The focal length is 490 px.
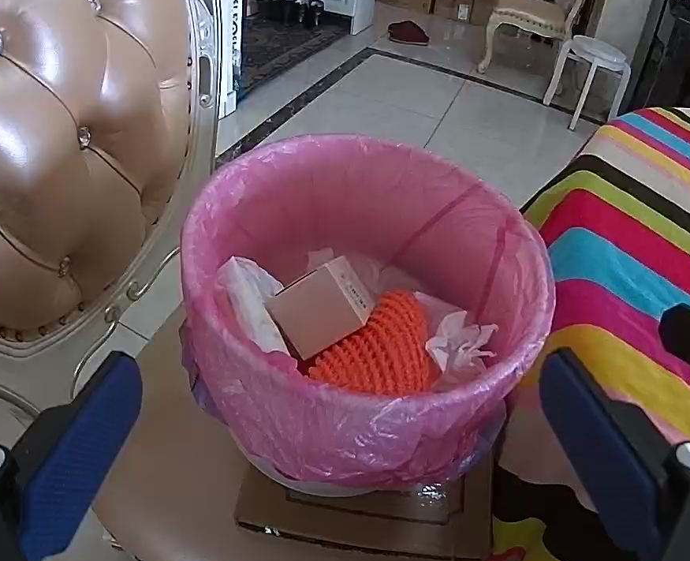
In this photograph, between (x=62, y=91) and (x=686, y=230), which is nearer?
(x=62, y=91)

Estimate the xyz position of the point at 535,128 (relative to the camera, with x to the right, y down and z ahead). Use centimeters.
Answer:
(96.5, -74.4, 222.7)

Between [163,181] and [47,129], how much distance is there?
0.20m

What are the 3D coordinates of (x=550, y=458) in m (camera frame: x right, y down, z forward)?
(0.148, 0.133, 0.316)

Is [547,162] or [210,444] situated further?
[547,162]

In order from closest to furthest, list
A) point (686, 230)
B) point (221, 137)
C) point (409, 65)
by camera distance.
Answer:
point (686, 230), point (221, 137), point (409, 65)

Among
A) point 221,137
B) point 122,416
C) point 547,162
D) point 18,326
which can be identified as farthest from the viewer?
point 547,162

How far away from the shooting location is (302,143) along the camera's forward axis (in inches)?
14.21

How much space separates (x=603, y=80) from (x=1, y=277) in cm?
285.2

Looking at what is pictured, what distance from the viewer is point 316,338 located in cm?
33.6

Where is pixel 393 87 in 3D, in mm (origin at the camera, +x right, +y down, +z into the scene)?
(255, -990, 2361)

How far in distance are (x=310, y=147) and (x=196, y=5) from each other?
1.023ft

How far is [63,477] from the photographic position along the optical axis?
7.7 cm

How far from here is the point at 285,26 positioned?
2861 millimetres

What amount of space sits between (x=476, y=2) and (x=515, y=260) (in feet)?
12.54

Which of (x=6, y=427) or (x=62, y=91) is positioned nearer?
(x=62, y=91)

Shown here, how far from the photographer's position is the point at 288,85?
7.366 ft

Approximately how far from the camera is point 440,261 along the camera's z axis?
41.7 cm

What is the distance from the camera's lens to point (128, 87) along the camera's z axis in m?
0.41

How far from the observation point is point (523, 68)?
2855 millimetres

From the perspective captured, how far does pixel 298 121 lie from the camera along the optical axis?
6.526 ft

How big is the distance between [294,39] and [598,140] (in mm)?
2603

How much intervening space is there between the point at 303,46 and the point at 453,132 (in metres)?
1.18
